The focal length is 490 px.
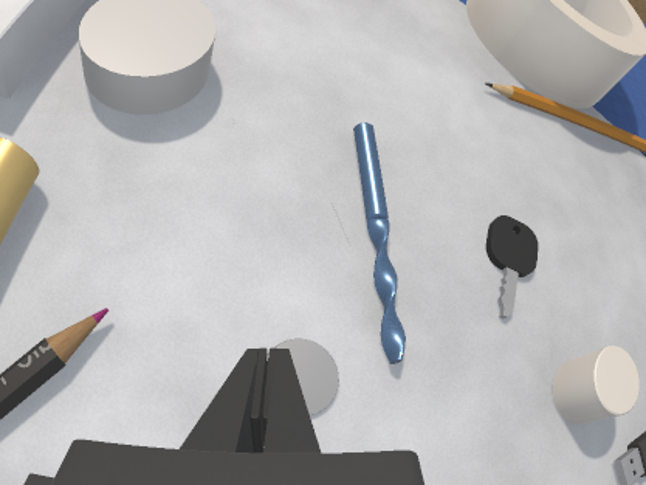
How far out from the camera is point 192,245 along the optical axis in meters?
0.150

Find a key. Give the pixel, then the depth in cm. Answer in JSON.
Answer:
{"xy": [510, 256], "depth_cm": 18.0}

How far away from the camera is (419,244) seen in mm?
174

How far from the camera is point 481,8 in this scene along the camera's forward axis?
0.236 metres

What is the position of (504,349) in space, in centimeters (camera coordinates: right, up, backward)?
(6.6, -3.9, -16.6)

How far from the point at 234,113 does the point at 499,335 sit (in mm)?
127

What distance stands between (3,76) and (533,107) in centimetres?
23.8

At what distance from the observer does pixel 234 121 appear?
174mm

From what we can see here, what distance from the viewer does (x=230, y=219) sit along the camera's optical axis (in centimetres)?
15.7

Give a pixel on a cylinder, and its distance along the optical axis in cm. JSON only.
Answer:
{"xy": [597, 386], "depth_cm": 14.4}

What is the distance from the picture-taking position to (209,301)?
0.144 metres

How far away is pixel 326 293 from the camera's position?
0.156 metres

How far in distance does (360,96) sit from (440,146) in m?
0.039

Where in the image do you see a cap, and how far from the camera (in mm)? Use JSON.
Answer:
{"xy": [146, 48], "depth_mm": 151}

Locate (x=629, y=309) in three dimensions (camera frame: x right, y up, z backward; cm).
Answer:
(14.1, -3.2, -19.4)

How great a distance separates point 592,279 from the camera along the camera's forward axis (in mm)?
193

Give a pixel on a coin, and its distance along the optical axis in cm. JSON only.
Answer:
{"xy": [313, 372], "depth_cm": 14.2}
